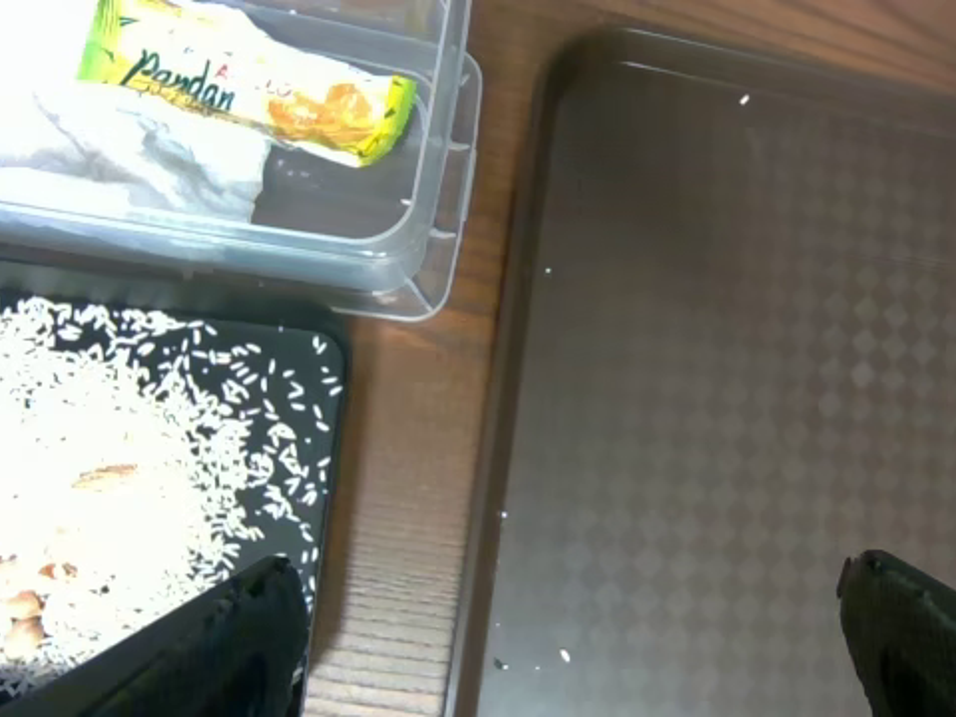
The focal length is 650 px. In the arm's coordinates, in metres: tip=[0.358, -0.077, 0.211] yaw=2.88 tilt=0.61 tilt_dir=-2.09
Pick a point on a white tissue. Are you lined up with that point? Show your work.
White tissue: at (74, 146)
Going straight down, the gripper lands at: (485, 491)
Gap right in the picture ≈ -0.176 m
Gap up in the picture ≈ 0.144 m
Picture right, in the arm's axes = (cos(yaw), sin(yaw)) = (cos(2.88), sin(2.88)) = (-0.966, 0.259)
Picture up, in the arm's axes = (-sin(yaw), cos(yaw)) = (-0.259, -0.966)
Move = gap right × picture right + gap up × picture up = -0.176 × (-0.966, 0.259) + 0.144 × (-0.259, -0.966) = (0.133, -0.185) m
New position = tip + move = (0.358, -0.077) + (0.133, -0.185) = (0.491, -0.262) m
Length of the move = √(0.133² + (-0.185)²) = 0.228 m
Lined up (within 0.02 m)? 0.228 ≥ 0.02, so no
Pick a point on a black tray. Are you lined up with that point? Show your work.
Black tray: at (743, 431)
Going straight down, the gripper lands at: (485, 491)
Gap right in the picture ≈ 0.131 m
Gap up in the picture ≈ 0.029 m
Picture right, in the arm's axes = (cos(yaw), sin(yaw)) = (cos(2.88), sin(2.88)) = (-0.966, 0.259)
Picture up, in the arm's axes = (-sin(yaw), cos(yaw)) = (-0.259, -0.966)
Move = gap right × picture right + gap up × picture up = 0.131 × (-0.966, 0.259) + 0.029 × (-0.259, -0.966) = (-0.134, 0.006) m
New position = tip + move = (0.358, -0.077) + (-0.134, 0.006) = (0.224, -0.071) m
Length of the move = √((-0.134)² + 0.006²) = 0.134 m
Lined up (within 0.02 m)? 0.134 ≥ 0.02, so no
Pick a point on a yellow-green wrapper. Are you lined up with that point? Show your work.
Yellow-green wrapper: at (190, 52)
Going straight down, the gripper lands at: (485, 491)
Gap right in the picture ≈ -0.137 m
Gap up in the picture ≈ 0.194 m
Picture right, in the arm's axes = (cos(yaw), sin(yaw)) = (cos(2.88), sin(2.88)) = (-0.966, 0.259)
Picture up, in the arm's axes = (-sin(yaw), cos(yaw)) = (-0.259, -0.966)
Move = gap right × picture right + gap up × picture up = -0.137 × (-0.966, 0.259) + 0.194 × (-0.259, -0.966) = (0.082, -0.223) m
New position = tip + move = (0.358, -0.077) + (0.082, -0.223) = (0.440, -0.300) m
Length of the move = √(0.082² + (-0.223)²) = 0.238 m
Lined up (within 0.02 m)? 0.238 ≥ 0.02, so no
